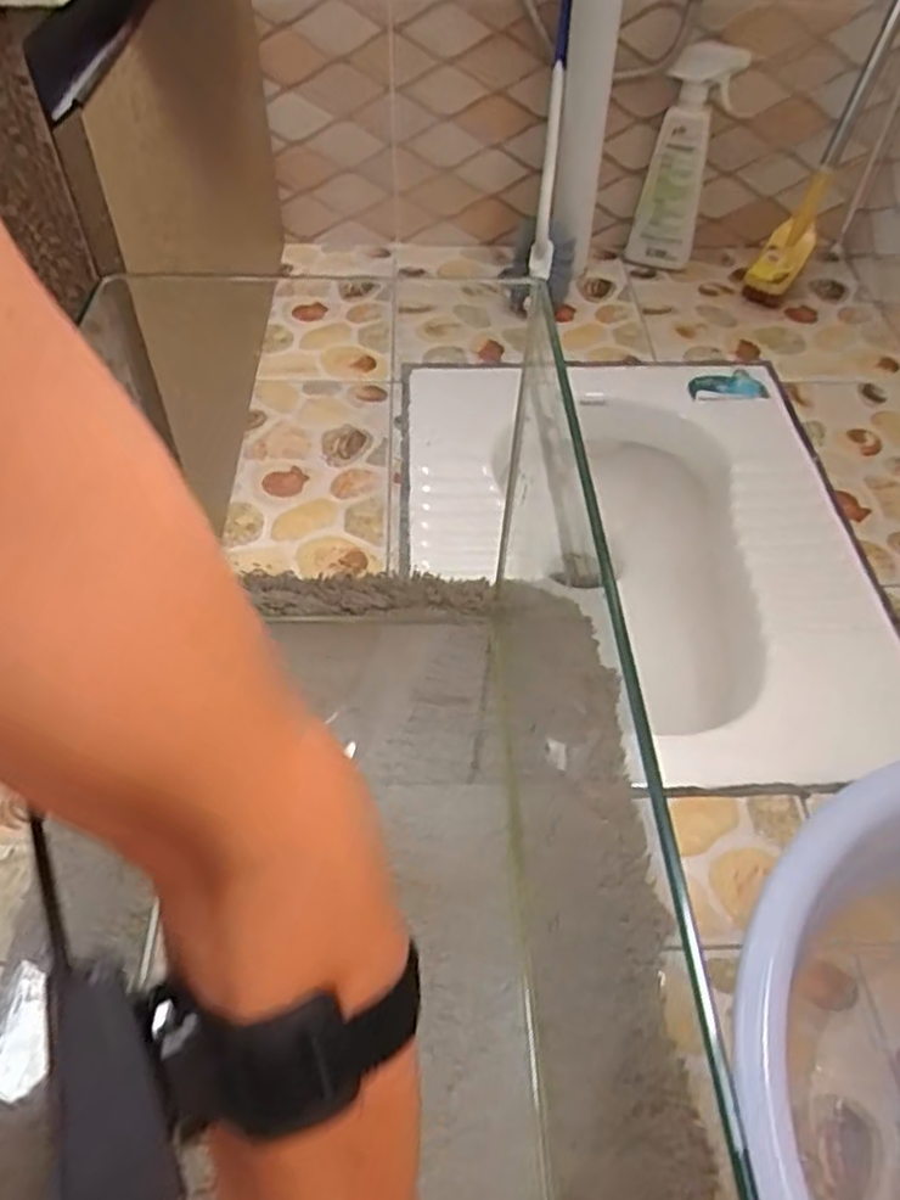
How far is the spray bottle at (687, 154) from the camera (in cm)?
96.6
